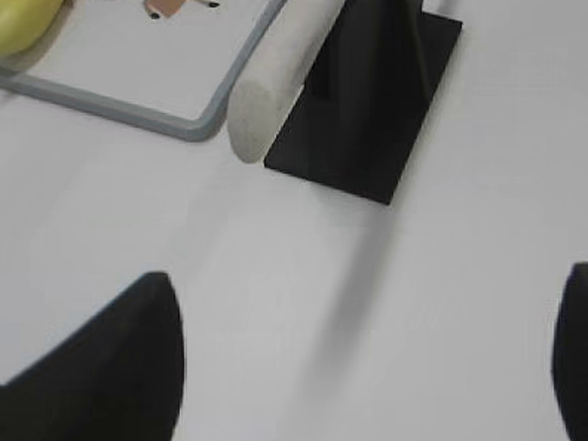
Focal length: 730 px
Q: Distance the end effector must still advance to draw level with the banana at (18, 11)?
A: Around 13.5 in.
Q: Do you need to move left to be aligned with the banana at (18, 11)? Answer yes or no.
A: Yes.
